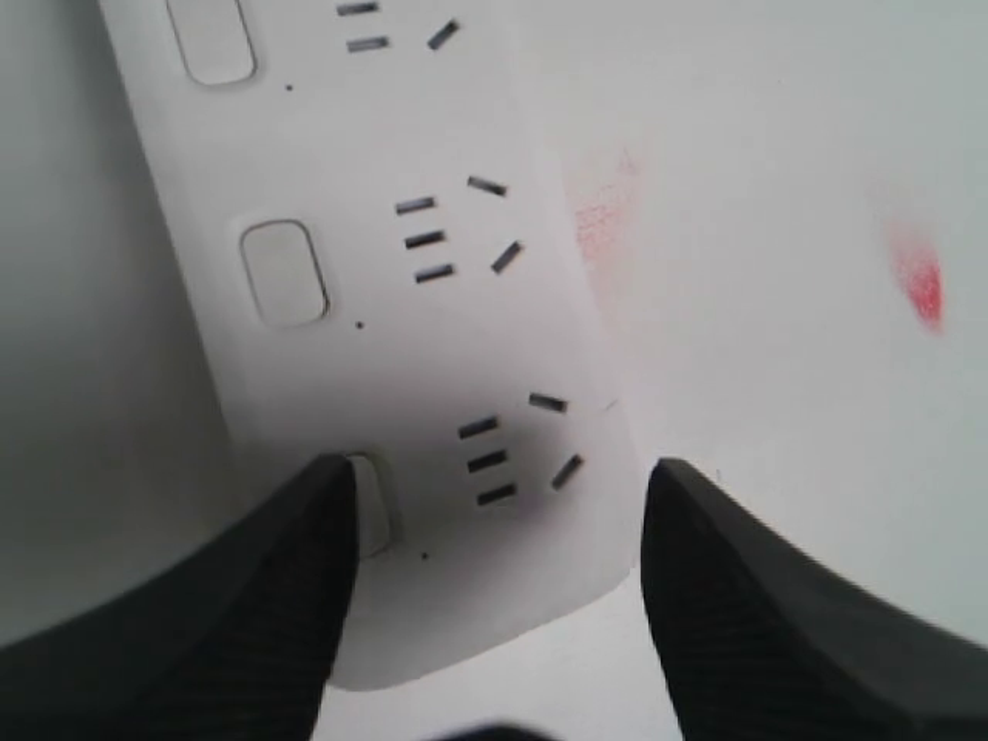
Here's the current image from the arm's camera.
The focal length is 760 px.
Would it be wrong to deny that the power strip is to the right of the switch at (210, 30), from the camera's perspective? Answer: yes
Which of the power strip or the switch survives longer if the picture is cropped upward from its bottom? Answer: the switch
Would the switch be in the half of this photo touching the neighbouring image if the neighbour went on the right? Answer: no
